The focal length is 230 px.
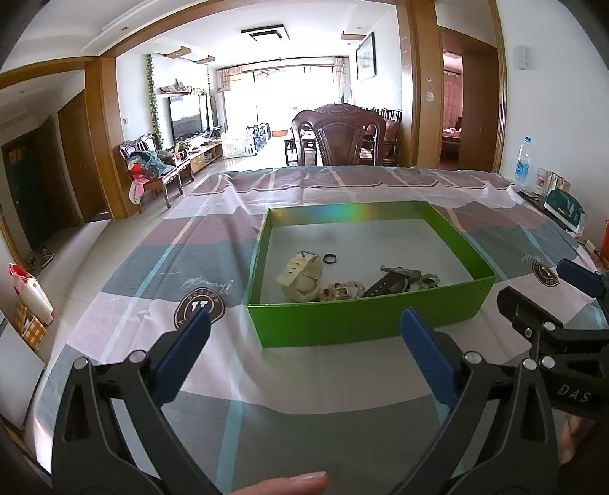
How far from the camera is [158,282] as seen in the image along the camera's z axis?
33.4cm

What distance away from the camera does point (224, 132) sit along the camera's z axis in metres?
5.024

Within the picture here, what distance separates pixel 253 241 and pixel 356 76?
517.1 cm

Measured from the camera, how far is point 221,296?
307 mm

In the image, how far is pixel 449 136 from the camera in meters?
3.709

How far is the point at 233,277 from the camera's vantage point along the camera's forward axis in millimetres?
340

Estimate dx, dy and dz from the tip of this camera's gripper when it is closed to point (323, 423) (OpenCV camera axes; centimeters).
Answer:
(1.7, 12.9, 3.3)

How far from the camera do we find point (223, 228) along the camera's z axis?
468mm

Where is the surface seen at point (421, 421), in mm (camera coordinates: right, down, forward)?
(109, 168, 150)

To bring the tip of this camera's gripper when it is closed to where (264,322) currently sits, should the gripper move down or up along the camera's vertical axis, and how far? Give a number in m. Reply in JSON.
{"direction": "down", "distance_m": 0.042}

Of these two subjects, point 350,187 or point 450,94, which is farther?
point 450,94

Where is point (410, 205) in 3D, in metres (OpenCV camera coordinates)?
(0.180, -0.062, 0.371)

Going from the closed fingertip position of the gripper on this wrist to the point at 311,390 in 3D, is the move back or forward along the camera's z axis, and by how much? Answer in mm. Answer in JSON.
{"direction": "forward", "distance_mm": 64}

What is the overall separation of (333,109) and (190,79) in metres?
4.465

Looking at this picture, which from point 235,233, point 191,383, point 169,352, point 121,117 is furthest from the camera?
point 121,117

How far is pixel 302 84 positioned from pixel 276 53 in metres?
1.046

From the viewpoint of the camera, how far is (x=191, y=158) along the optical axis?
334.7 centimetres

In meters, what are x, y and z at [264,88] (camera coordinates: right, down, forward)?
(-0.982, -3.703, 4.737)

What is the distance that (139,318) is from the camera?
0.878 feet

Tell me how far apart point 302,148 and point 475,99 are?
2.864 metres

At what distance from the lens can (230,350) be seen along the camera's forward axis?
0.766 feet

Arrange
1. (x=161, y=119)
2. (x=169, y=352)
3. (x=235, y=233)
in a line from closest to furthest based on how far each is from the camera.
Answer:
1. (x=169, y=352)
2. (x=235, y=233)
3. (x=161, y=119)

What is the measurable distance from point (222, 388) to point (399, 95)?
300.0cm

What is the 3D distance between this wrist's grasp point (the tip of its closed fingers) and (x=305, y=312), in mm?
79

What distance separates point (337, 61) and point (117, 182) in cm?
527.8

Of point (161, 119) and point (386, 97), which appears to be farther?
point (161, 119)

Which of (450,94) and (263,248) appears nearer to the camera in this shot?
(263,248)
